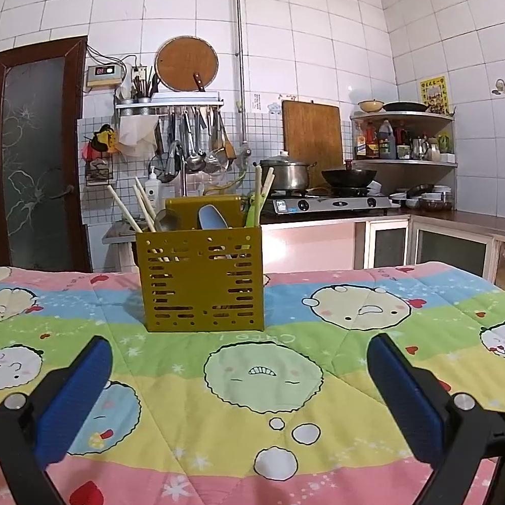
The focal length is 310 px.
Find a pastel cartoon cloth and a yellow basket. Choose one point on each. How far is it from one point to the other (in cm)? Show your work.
Pastel cartoon cloth: at (249, 450), depth ≈ 18.8 cm
Yellow basket: at (201, 279), depth ≈ 37.2 cm
Gap in the image plane ≈ 11.8 cm
Depth gap = 37.2 − 18.8 = 18.4 cm
Total distance = √(gap in the image plane² + depth gap²) = √(11.8² + 18.4²) = 21.9 cm
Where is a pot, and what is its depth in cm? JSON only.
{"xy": [291, 176], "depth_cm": 147.9}
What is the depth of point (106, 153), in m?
1.553
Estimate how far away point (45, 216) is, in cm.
154.5
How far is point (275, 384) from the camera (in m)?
0.265
